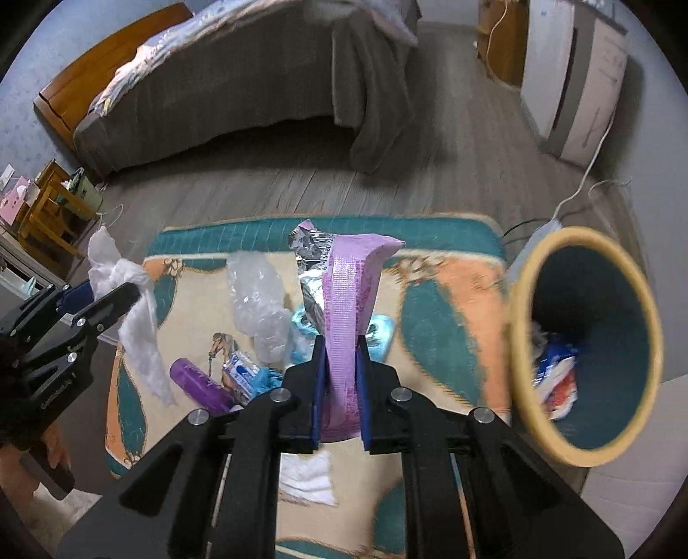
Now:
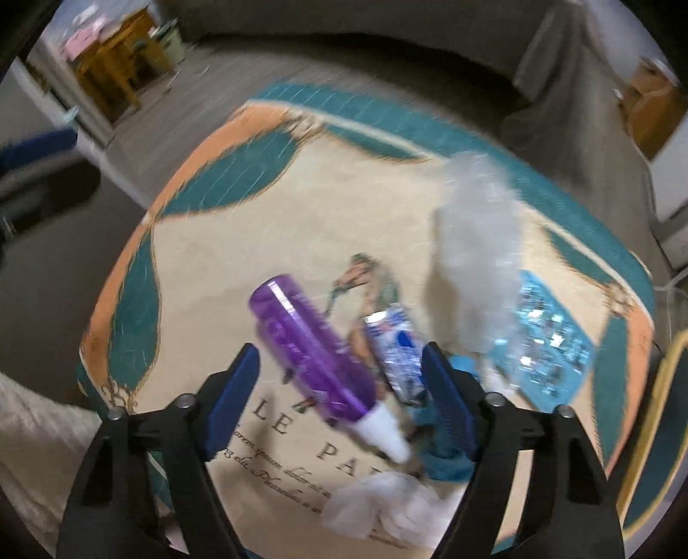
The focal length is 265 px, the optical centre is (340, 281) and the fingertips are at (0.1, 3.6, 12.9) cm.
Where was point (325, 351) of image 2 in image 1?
[209, 391]
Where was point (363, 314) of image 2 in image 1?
[225, 364]
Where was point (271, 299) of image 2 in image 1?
[180, 373]
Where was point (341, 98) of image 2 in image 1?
[189, 236]
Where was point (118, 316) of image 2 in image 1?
[121, 416]
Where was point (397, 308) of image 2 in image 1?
[233, 355]
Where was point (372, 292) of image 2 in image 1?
[225, 351]
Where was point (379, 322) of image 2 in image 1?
[228, 365]
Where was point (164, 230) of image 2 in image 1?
[128, 357]
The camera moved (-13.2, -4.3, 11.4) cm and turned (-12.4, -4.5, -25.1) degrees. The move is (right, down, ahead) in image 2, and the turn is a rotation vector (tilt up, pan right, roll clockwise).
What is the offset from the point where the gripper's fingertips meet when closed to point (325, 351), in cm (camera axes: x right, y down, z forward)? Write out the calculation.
Same point in image 1: (209, 391)
Lens distortion: too large to triangulate
Depth by eye ≈ 13.2 cm
Right of the camera = (x − centre x) × depth ÷ focal length = (325 − 340) × 13.2 ÷ 265 = -0.7 cm
Down from the camera = (y − centre y) × depth ÷ focal length = (351 − 281) × 13.2 ÷ 265 = 3.5 cm
From the fingertips = (right, down, depth) − fingertips = (-0.7, 3.5, 13.2) − (0.1, 3.6, 12.9) = (-0.8, -0.1, 0.3) cm
Between the fingers? yes
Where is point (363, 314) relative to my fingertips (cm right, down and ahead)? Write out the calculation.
Same point in image 1: (225, 364)
Lens distortion: too large to triangulate
Depth by eye ≈ 16.1 cm
Right of the camera = (x − centre x) × depth ÷ focal length = (363 − 340) × 16.1 ÷ 265 = 1.4 cm
Down from the camera = (y − centre y) × depth ÷ focal length = (314 − 281) × 16.1 ÷ 265 = 2.0 cm
From the fingertips = (right, down, depth) − fingertips = (1.4, 2.0, 16.1) − (0.1, 3.6, 12.9) = (1.3, -1.6, 3.2) cm
Between the fingers? no
